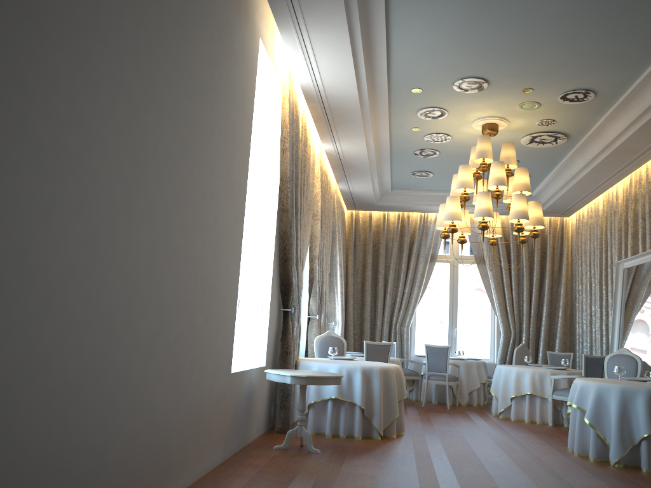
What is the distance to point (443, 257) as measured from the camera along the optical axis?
13.2 m

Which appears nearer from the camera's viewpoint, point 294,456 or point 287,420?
point 294,456

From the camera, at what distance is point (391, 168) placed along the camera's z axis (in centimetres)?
1057

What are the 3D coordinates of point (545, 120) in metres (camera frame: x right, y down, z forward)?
(3.07, -1.73, 7.89)

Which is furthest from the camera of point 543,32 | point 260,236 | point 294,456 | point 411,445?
point 260,236

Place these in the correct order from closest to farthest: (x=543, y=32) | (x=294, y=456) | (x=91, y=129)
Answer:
(x=91, y=129)
(x=294, y=456)
(x=543, y=32)

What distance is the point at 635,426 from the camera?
584 centimetres

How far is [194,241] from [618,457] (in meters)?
4.86

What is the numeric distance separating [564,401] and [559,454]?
101 inches

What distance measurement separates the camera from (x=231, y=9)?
468 centimetres

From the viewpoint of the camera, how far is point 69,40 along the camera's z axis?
2.47 meters

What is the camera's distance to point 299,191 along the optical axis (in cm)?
706

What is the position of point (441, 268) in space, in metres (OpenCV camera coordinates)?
(4.01, 0.85, 19.50)

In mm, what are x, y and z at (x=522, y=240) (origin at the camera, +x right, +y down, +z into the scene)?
(2812, -50, 8030)

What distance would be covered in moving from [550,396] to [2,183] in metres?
8.39

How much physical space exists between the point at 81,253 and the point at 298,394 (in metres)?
4.57

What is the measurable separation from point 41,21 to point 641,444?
636 centimetres

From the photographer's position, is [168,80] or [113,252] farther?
[168,80]

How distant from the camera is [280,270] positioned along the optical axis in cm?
696

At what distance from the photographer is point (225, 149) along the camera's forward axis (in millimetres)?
4683

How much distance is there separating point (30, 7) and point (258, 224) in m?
4.60

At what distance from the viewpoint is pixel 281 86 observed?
22.1 ft

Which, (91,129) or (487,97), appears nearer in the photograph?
(91,129)
